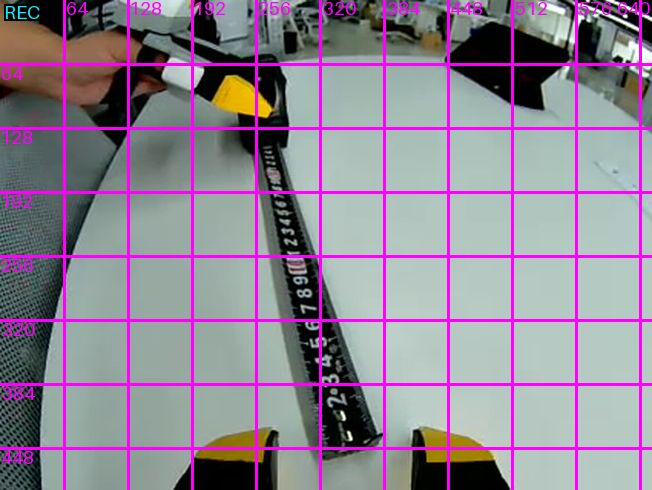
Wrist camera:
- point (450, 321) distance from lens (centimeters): 16
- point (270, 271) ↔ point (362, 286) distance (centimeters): 6
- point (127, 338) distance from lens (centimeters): 16
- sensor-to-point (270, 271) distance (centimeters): 19
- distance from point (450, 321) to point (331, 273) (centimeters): 7
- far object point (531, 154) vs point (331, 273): point (531, 154)
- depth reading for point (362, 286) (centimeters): 18
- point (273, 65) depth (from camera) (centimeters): 27
